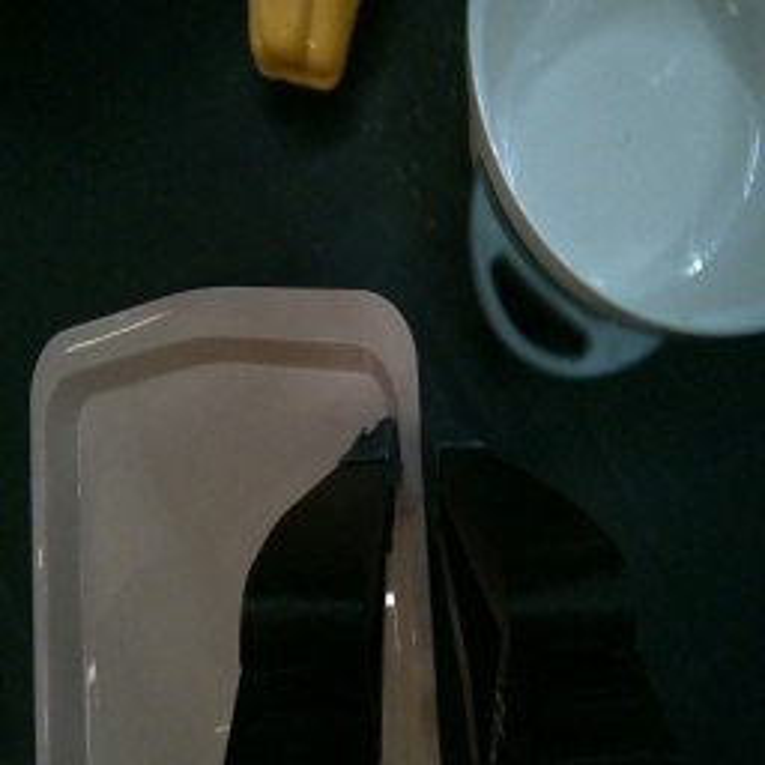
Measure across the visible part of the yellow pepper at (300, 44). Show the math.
Real size ≈ 3.2 cm
Edges: (252, 44), (348, 44)
Size in the image = 348 - 252 = 96 px
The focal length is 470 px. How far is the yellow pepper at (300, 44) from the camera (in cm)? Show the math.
Depth = focal length × real size / size in the image = 470 × 3.2 / 96 = 15.7 cm
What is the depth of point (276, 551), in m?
0.078
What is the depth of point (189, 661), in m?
0.165
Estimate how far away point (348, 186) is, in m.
0.176
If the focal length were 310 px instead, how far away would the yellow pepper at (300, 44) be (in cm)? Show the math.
Depth = focal length × real size / size in the image = 310 × 3.2 / 96 = 10.3 cm
